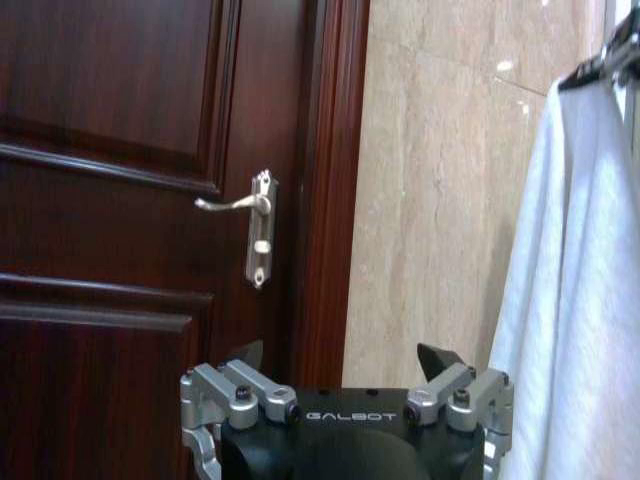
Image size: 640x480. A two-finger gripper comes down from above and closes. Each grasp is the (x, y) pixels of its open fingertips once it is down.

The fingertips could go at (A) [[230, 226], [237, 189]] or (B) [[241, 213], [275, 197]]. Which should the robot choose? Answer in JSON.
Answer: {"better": "A", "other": "finger_hits_object"}

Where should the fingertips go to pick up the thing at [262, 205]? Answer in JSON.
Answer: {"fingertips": [[233, 221], [234, 194]]}

